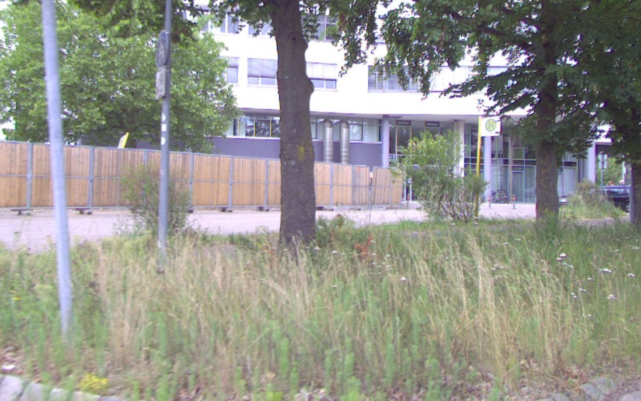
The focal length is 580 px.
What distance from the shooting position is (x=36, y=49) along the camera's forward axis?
2593 cm

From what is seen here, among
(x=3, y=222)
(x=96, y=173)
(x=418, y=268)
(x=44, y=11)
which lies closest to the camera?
(x=44, y=11)

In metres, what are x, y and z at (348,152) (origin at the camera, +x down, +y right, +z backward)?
(-3.55, 2.08, -44.18)

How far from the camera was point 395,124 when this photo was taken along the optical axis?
5005cm

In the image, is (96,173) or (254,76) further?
(254,76)

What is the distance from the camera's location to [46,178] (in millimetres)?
17559

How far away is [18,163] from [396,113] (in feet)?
105

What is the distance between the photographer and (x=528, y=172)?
5006 centimetres

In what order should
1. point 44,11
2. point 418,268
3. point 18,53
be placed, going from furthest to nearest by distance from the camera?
1. point 18,53
2. point 418,268
3. point 44,11

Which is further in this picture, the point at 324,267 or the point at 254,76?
the point at 254,76

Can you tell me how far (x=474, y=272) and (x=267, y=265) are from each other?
2.45 metres

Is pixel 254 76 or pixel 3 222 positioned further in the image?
pixel 254 76

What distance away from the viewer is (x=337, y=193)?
27.8 metres

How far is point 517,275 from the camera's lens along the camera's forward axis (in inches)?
268

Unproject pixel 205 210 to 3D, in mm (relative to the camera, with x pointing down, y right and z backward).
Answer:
(385, -4625, -22812)

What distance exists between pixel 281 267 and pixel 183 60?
979 inches

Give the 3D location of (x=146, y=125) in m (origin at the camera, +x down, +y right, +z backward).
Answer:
(-4.42, -10.71, -34.66)

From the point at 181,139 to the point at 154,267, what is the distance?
2477 centimetres

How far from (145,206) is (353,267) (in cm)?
541

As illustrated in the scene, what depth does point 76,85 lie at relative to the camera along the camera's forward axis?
2632cm

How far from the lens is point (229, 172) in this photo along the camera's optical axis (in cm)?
2295

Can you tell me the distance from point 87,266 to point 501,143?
197 feet

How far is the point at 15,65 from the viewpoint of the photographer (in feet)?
84.5
